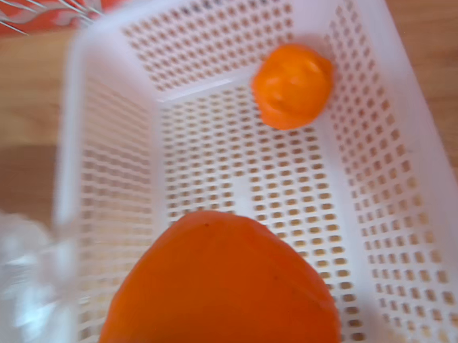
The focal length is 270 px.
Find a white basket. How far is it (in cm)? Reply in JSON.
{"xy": [168, 145], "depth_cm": 32.3}
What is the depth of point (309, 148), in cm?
28.1
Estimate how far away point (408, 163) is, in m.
0.175
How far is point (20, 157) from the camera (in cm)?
39.2
